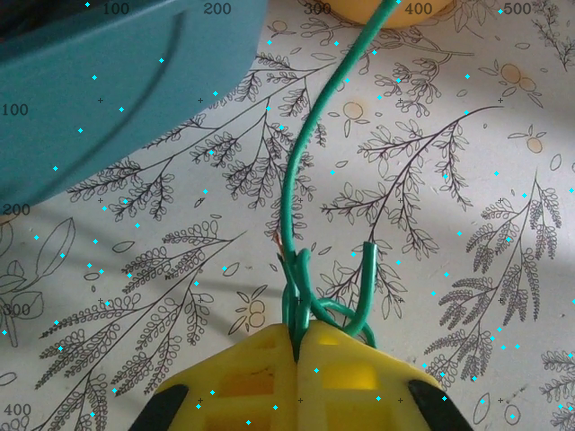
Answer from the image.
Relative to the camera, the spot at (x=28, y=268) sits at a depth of 10.9 centimetres.
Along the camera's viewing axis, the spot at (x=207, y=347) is 11.0 centimetres out.
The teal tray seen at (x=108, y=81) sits 8.3 centimetres from the camera.
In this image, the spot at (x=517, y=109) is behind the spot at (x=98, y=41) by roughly 10.0 centimetres.
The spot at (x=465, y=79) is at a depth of 17.1 centimetres.
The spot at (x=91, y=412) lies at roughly 9.9 centimetres from the camera.
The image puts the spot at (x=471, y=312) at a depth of 12.9 centimetres.
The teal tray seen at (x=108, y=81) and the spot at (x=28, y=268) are 6.8 centimetres apart.
